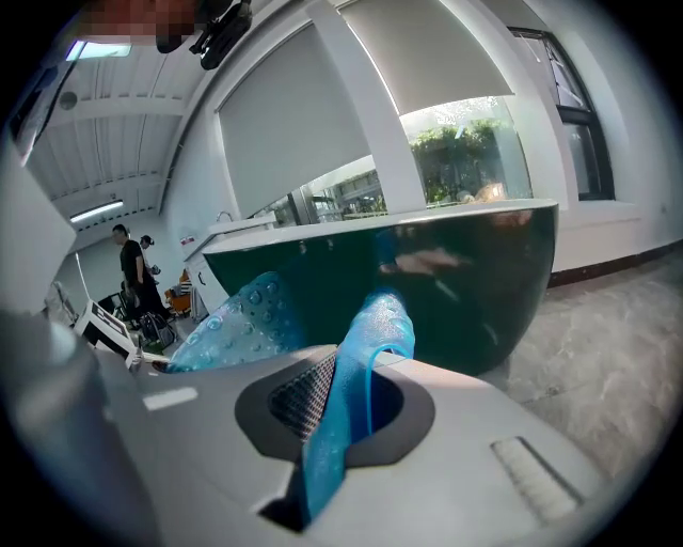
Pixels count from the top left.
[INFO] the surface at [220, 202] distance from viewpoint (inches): 56.5
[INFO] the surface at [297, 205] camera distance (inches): 51.2
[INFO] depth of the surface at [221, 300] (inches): 43.4
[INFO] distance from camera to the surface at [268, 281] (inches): 12.5
